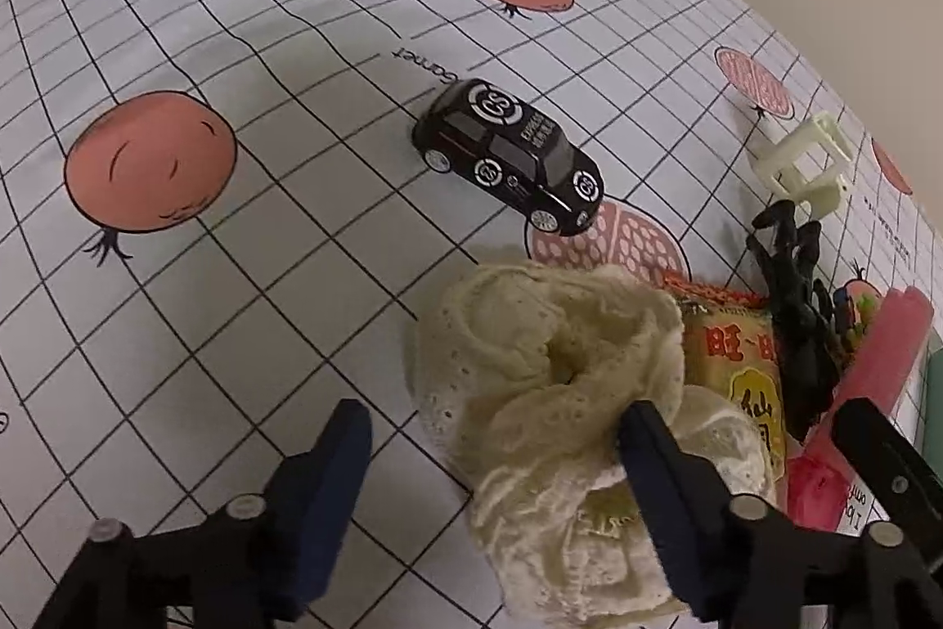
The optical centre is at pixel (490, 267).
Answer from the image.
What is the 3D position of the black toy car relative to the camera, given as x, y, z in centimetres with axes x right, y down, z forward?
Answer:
(0.7, -4.1, 16.3)
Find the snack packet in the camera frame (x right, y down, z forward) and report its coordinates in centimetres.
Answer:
(8.3, 2.9, 15.4)
